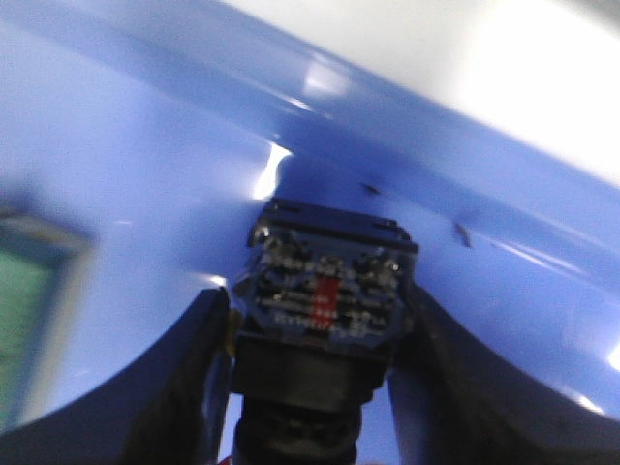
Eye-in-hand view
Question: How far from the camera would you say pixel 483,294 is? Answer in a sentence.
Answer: From where the picture was taken, pixel 483,294 is about 15cm away.

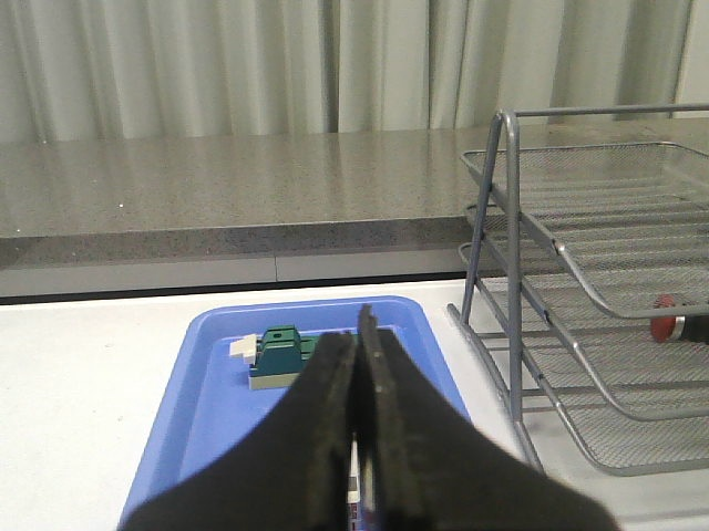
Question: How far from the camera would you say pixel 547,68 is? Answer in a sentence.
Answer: From where the picture was taken, pixel 547,68 is about 129cm away.

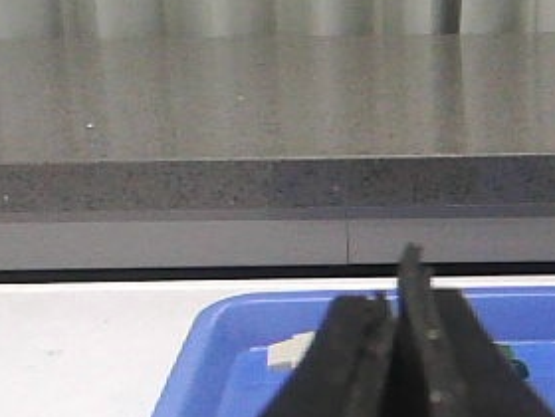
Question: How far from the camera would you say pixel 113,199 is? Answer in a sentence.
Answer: From where the picture was taken, pixel 113,199 is about 77cm away.

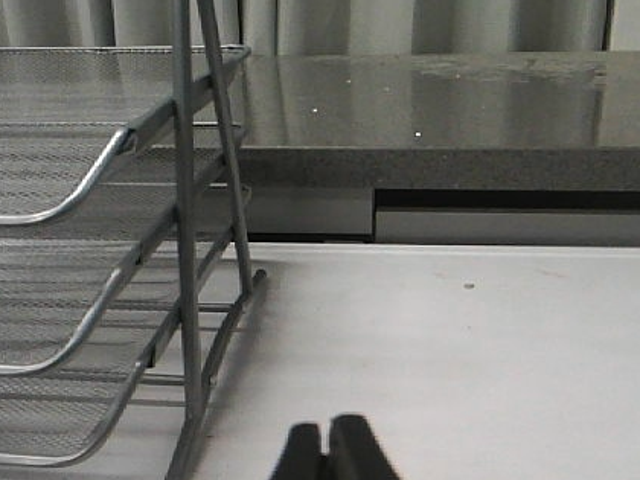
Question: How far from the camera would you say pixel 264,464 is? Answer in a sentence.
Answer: From where the picture was taken, pixel 264,464 is about 41cm away.

